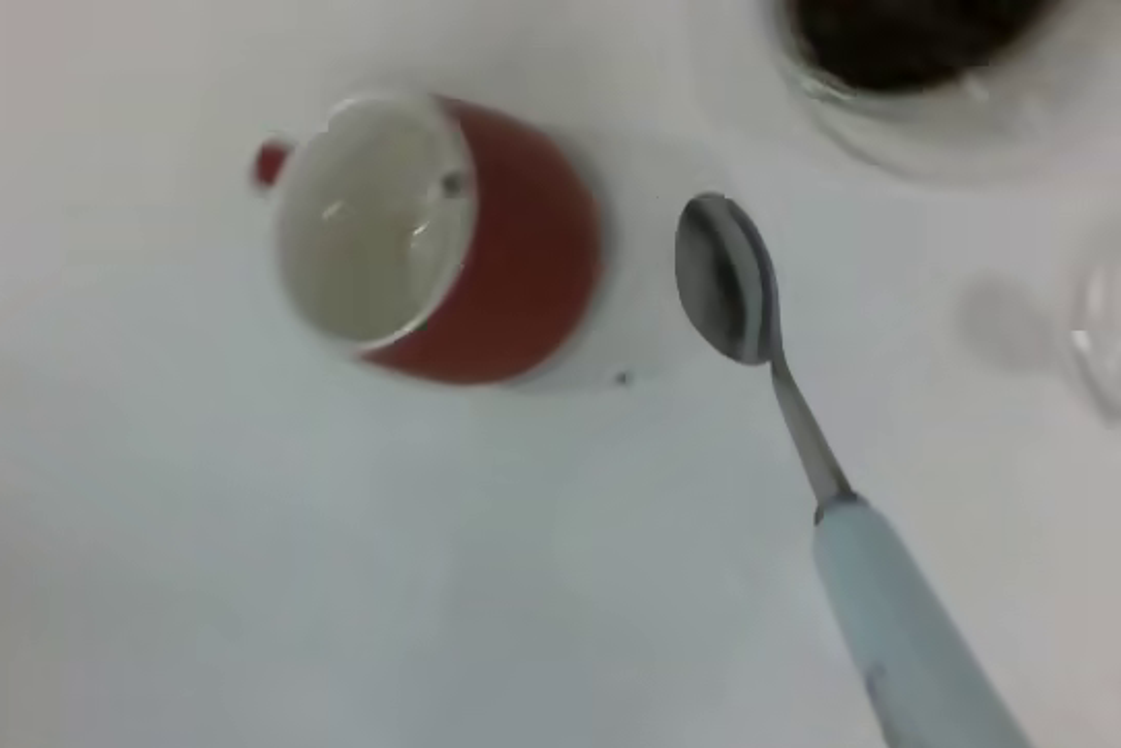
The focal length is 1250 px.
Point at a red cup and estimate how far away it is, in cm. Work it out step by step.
Position in the image: (389, 269)
Endpoints: (275, 239), (599, 239)
Apparent span = 599 - 275 = 324 px
Real span ~ 11.0 cm
Distance from the camera = focal length * real span / apparent span = 1250 * 11.0 / 324 = 42.4 cm
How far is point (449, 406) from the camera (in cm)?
48.1
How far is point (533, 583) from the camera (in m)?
0.464
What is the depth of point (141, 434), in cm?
57.0
